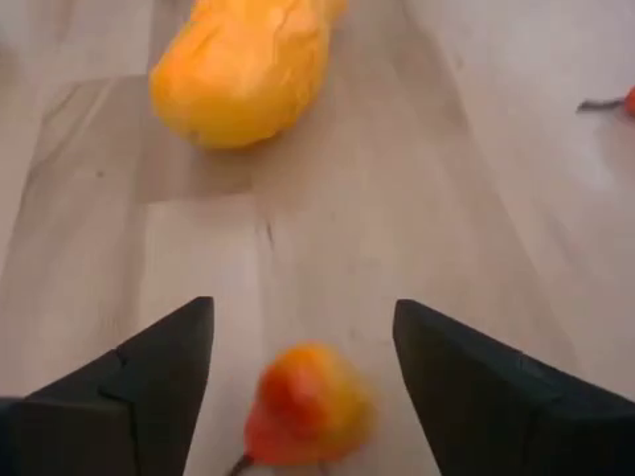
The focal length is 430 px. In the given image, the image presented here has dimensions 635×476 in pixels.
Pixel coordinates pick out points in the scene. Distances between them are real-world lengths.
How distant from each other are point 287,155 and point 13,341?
0.120m

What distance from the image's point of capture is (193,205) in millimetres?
161

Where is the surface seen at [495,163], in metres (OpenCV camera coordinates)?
(0.070, -0.029, 0.178)

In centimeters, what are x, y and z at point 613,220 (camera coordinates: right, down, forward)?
(10.5, -0.6, 16.5)

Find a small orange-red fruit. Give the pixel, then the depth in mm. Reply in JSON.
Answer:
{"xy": [307, 405], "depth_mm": 99}

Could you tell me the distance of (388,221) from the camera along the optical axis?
16.1cm

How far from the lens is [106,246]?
0.150 metres

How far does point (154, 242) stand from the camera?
0.152 m

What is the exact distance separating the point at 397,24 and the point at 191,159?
0.131m

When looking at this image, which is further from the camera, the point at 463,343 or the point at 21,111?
the point at 21,111

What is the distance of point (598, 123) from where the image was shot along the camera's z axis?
0.191 m

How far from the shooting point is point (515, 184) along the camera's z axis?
0.172 m

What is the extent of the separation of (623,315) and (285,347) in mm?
108

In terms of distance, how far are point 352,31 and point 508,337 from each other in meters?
0.165

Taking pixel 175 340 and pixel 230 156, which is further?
pixel 230 156

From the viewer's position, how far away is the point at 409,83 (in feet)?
0.660

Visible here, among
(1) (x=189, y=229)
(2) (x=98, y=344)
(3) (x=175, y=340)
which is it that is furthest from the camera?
(1) (x=189, y=229)

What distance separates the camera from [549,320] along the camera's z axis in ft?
0.470
